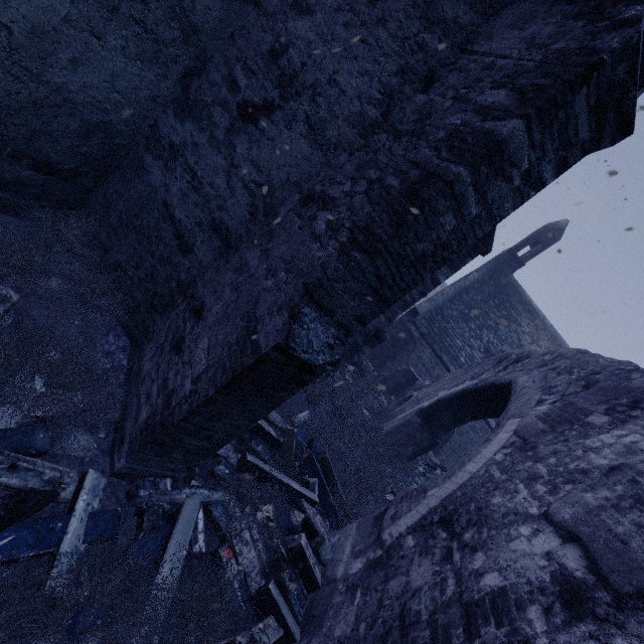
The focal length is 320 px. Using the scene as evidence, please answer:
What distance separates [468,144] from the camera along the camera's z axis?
2281 mm

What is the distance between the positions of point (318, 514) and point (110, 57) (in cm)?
566

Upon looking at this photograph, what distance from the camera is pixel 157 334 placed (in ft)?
12.3

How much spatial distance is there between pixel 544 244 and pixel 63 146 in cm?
2196

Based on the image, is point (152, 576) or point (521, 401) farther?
point (521, 401)

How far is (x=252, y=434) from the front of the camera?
459cm

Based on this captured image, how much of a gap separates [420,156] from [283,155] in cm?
157

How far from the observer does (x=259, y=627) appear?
2738 mm

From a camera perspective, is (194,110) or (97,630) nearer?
(97,630)

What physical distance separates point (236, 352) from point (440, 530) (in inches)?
106

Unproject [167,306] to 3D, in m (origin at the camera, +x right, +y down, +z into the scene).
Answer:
(-1.88, -0.19, 3.92)

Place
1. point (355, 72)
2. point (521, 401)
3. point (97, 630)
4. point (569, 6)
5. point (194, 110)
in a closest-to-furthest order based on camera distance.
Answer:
point (97, 630)
point (569, 6)
point (355, 72)
point (194, 110)
point (521, 401)

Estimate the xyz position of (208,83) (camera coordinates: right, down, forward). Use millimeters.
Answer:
(-1292, -2727, 3674)

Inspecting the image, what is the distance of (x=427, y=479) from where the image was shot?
1077 centimetres

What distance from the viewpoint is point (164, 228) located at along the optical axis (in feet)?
12.8

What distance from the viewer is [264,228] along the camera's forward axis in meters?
3.44

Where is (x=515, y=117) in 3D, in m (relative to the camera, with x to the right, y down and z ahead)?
(1.28, -1.36, 2.13)

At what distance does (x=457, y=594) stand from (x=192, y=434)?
7.90 feet

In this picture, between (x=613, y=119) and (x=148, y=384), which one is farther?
(x=148, y=384)

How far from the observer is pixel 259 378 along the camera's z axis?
2.63m

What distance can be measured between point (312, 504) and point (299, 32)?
5599mm

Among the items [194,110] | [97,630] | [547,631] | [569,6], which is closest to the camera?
[547,631]

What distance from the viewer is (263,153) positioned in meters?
3.52
